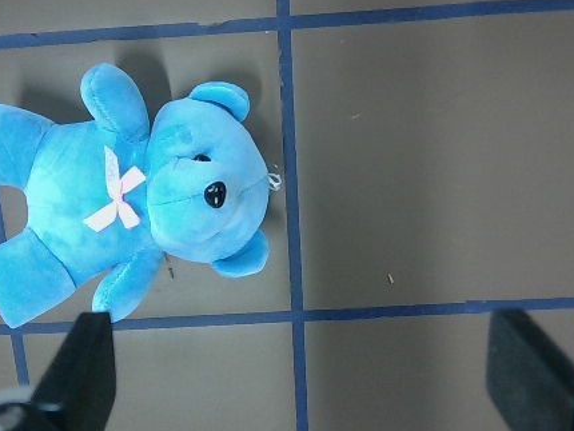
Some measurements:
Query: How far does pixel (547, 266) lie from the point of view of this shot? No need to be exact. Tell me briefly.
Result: 0.50 metres from the camera.
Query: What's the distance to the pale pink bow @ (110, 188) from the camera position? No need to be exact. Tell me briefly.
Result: The camera is 0.42 metres from the pale pink bow @ (110, 188).
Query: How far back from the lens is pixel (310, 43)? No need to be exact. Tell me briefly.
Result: Close to 0.46 metres.
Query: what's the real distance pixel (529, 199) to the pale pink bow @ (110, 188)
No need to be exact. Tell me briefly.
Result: ~0.32 metres
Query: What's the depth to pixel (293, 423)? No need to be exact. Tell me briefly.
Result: Somewhere near 0.53 metres.
